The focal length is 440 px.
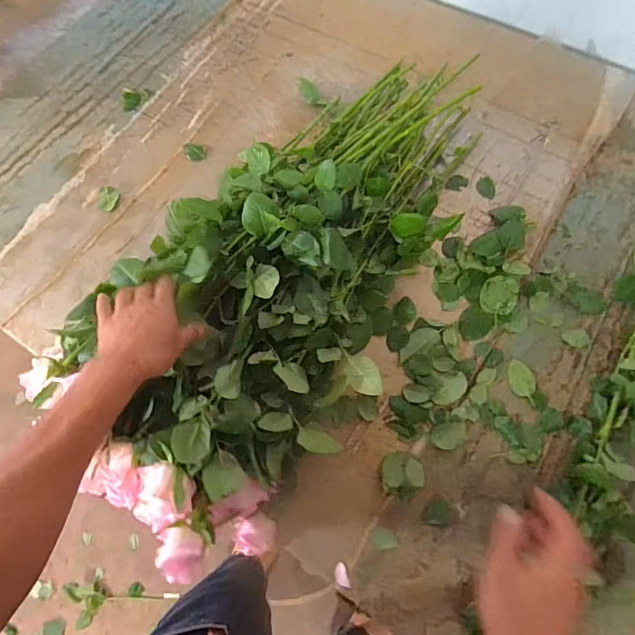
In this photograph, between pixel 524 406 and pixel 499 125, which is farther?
pixel 499 125

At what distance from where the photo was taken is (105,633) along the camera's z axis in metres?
1.120

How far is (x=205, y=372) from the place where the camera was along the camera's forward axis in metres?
0.546

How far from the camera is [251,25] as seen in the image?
84.3cm

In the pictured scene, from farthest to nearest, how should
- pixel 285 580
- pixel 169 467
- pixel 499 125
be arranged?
pixel 285 580 → pixel 499 125 → pixel 169 467

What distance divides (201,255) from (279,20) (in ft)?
2.034

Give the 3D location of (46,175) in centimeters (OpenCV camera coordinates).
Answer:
(-47.5, -24.8, 72.2)

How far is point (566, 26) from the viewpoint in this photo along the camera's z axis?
899 millimetres

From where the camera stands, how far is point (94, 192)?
71.6 centimetres

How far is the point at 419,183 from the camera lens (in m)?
0.698

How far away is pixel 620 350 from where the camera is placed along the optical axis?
0.652m

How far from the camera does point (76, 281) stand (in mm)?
673

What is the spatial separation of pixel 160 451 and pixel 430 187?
54.5 cm

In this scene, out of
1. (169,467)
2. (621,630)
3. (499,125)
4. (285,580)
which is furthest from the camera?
(285,580)

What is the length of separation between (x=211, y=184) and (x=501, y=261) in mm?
481

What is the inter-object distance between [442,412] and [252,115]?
0.589 meters

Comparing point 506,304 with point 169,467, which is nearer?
point 169,467

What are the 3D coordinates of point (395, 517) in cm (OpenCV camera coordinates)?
(9.5, 24.8, 58.3)

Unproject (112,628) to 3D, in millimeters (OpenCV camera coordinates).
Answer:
(-520, 774, 1131)

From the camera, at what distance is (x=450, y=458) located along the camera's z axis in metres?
0.607

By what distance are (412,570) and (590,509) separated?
0.756 ft

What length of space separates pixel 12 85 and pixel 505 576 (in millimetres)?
1071

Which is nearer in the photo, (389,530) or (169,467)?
(169,467)
